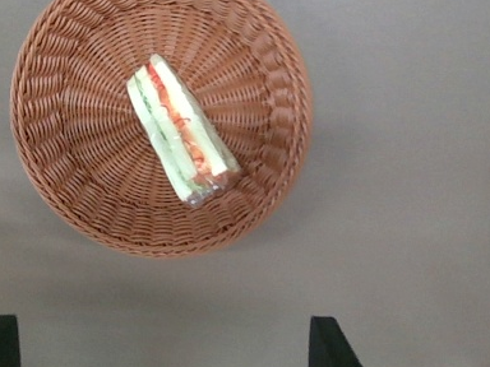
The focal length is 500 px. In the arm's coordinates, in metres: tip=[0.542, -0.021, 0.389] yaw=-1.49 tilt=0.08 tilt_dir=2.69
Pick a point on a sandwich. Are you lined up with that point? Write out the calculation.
Sandwich: at (181, 130)
Where the gripper would land: (201, 153)
Offset right in the image ≈ -0.018 m
Offset up in the image ≈ 0.017 m
Image right, in the arm's axes = (cos(yaw), sin(yaw)) = (cos(-1.49), sin(-1.49)) = (0.081, -0.997)
Image up, in the arm's axes = (-sin(yaw), cos(yaw)) = (0.997, 0.081)
Move = offset right × image right + offset up × image up = -0.018 × (0.081, -0.997) + 0.017 × (0.997, 0.081) = (0.015, 0.019) m
New position = tip + move = (0.542, -0.021) + (0.015, 0.019) = (0.557, -0.002) m
Length of the move = √(0.015² + 0.019²) = 0.024 m
Lined up (within 0.02 m)? 0.024 ≥ 0.02, so no
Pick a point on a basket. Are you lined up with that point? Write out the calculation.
Basket: at (74, 96)
Where the gripper would land: (201, 153)
Offset right in the image ≈ -0.136 m
Offset up in the image ≈ 0.042 m
Image right, in the arm's axes = (cos(yaw), sin(yaw)) = (cos(-1.49), sin(-1.49)) = (0.081, -0.997)
Image up, in the arm's axes = (-sin(yaw), cos(yaw)) = (0.997, 0.081)
Move = offset right × image right + offset up × image up = -0.136 × (0.081, -0.997) + 0.042 × (0.997, 0.081) = (0.031, 0.139) m
New position = tip + move = (0.542, -0.021) + (0.031, 0.139) = (0.573, 0.118) m
Length of the move = √(0.031² + 0.139²) = 0.142 m
Lined up (within 0.02 m)? 0.142 ≥ 0.02, so no
